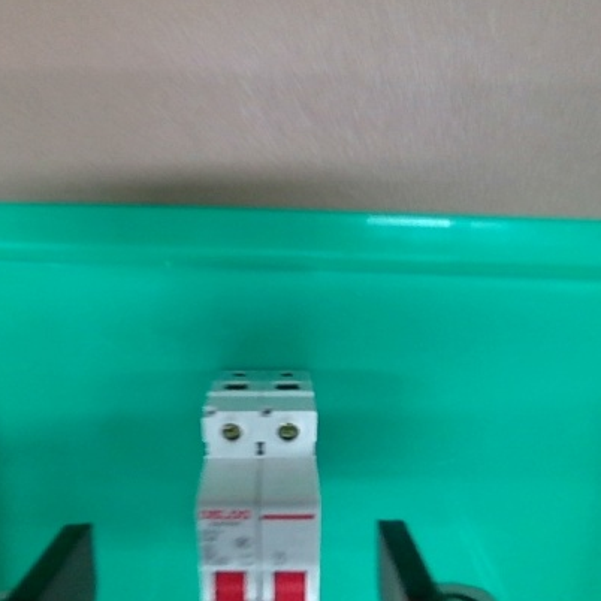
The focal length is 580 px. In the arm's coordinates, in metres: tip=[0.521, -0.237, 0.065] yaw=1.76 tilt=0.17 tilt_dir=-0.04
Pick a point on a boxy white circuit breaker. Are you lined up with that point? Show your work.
Boxy white circuit breaker: at (259, 519)
Going straight down, the gripper lands at: (235, 534)
Gap right in the image ≈ 0.007 m
Gap up in the image ≈ 0.006 m
Image right, in the arm's axes = (cos(yaw), sin(yaw)) = (cos(1.76), sin(1.76)) = (-0.188, 0.982)
Image up, in the arm's axes = (-sin(yaw), cos(yaw)) = (-0.982, -0.188)
Move = gap right × image right + gap up × image up = 0.007 × (-0.188, 0.982) + 0.006 × (-0.982, -0.188) = (-0.007, 0.006) m
Goal = tip + move = (0.521, -0.237) + (-0.007, 0.006) = (0.514, -0.231) m
Length of the move = √((-0.007)² + 0.006²) = 0.009 m
Lined up (within 0.02 m)? 0.009 < 0.02, so yes
